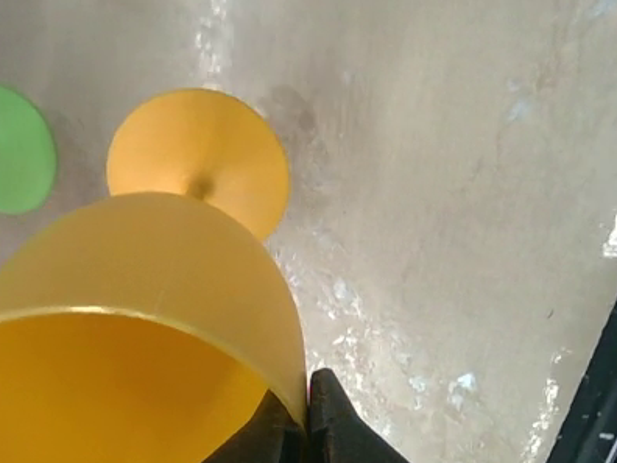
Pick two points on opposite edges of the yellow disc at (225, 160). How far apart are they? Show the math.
True size ≈ 6.6 cm
Edge pixels: (119, 128), (289, 180)
Apparent size = √((289 − 119)² + (180 − 128)²) = 178 px
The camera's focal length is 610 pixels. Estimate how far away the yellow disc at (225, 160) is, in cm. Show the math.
Depth = focal length × true size / apparent size = 610 × 6.6 / 178 = 22.6 cm
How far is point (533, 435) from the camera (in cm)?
36.4
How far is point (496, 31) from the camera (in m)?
0.285
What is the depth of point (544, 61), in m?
0.287
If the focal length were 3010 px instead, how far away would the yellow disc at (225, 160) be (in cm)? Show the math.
Depth = focal length × true size / apparent size = 3010 × 6.6 / 178 = 111.6 cm
